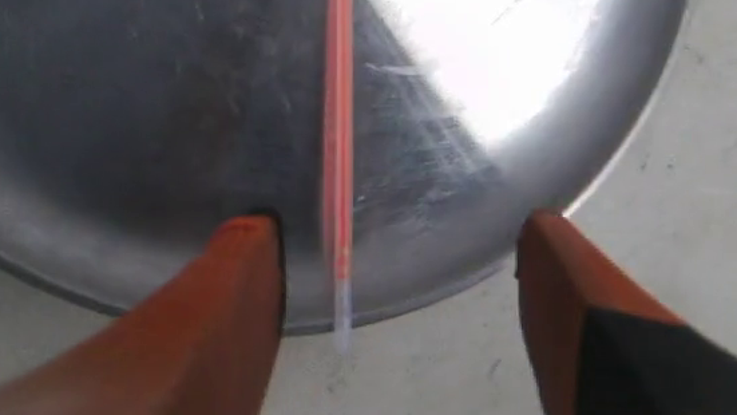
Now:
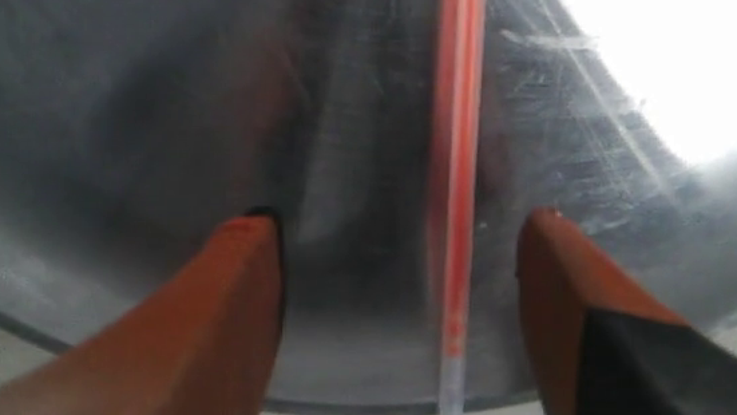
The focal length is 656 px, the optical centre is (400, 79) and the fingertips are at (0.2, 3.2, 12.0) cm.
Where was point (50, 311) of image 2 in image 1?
[49, 263]
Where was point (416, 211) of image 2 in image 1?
[315, 188]
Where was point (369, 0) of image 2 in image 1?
[278, 45]
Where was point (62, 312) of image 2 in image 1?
[61, 262]
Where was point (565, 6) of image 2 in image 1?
[405, 47]
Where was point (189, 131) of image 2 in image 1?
[154, 134]
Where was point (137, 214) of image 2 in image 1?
[117, 194]
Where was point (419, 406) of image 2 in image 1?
[322, 324]
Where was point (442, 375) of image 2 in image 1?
[335, 294]
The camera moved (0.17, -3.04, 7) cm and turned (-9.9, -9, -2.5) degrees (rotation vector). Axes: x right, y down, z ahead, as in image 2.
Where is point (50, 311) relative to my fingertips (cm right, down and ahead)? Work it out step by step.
Match in image 1: (49, 263)
Lens distortion: small
With the camera's turn undone = (49, 263) rotated by (9.9, 9, 2.5) degrees = (176, 125)
Parallax in y = 125 - 311 = -186 px
Pixels from centre = 125 - 79 = 46 px
Depth = (focal length * move down - pixels from centre * move ahead) / parallax = (656 * (-3.04) - 46 * 7) / (-186) = (-1994.24 - 322) / (-186) = -2316.24 / (-186) = 12.5 cm
Right of the camera = (x - centre x) * depth / focal length = (50 - 400) * 12.5 / 656 = -6.7 cm
Down from the camera = (y - centre y) * depth / focal length = (311 - 79) * 12.5 / 656 = 4.4 cm
From the fingertips = (right, down, depth) - fingertips = (-6.7, 4.4, 12.5) - (0.2, 3.2, 12.0) = (-6.9, 1.2, 0.5) cm
Between the fingers? no
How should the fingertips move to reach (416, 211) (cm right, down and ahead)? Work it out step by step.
Match in image 1: (315, 188)
Lens distortion: small
With the camera's turn undone = (315, 188) rotated by (9.9, 9, 2.5) degrees = (417, 72)
Parallax in y = 72 - 211 = -139 px
Pixels from centre = 72 - 79 = -7 px
Depth = (focal length * move down - pixels from centre * move ahead) / parallax = (656 * (-3.04) - (-7) * 7) / (-139) = (-1994.24 - (-49)) / (-139) = -1945.24 / (-139) = 14.0 cm
Right of the camera = (x - centre x) * depth / focal length = (416 - 400) * 14.0 / 656 = 0.3 cm
Down from the camera = (y - centre y) * depth / focal length = (211 - 79) * 14.0 / 656 = 2.8 cm
From the fingertips = (right, down, depth) - fingertips = (0.3, 2.8, 14.0) - (0.2, 3.2, 12.0) = (0.1, -0.4, 2.0) cm
Between the fingers? no
